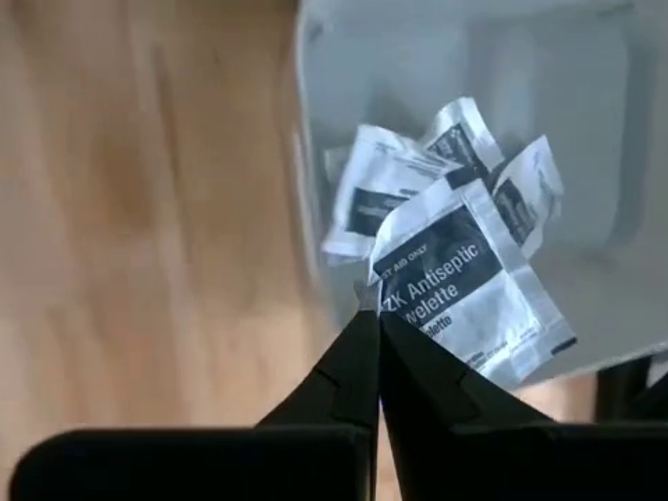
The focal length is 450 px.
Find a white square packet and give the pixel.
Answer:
[464,284]

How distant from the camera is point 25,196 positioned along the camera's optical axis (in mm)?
172

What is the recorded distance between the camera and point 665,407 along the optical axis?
258 mm

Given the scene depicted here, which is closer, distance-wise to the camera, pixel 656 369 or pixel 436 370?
pixel 436 370

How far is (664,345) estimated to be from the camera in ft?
0.576

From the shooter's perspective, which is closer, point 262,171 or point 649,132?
point 262,171

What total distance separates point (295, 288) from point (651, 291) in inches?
6.69

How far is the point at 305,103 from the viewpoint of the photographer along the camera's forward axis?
0.191 m

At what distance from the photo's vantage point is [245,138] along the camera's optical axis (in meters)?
0.189

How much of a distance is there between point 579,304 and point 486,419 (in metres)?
0.182

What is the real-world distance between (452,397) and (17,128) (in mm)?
180

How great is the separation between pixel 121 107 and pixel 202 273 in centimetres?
7.4

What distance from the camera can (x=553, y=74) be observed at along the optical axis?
215mm

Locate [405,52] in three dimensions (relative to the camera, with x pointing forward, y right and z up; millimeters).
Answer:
(193, 31, 86)

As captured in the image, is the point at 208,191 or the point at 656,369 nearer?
the point at 208,191

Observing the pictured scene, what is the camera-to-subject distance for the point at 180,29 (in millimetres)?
172

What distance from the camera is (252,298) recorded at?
0.682ft

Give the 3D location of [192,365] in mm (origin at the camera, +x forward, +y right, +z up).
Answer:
(208, -65, -53)
